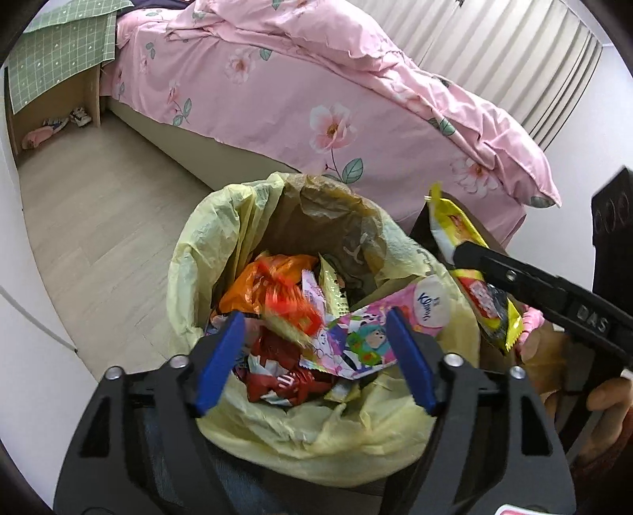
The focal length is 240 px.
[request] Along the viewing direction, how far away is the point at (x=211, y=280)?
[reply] 16.8 cm
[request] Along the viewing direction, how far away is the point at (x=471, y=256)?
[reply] 12.2 cm
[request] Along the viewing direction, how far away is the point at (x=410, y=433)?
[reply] 10.1 cm
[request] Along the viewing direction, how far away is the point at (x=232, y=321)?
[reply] 10.3 cm
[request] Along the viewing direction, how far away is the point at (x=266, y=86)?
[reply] 47.8 cm
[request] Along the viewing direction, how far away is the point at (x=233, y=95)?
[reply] 52.5 cm
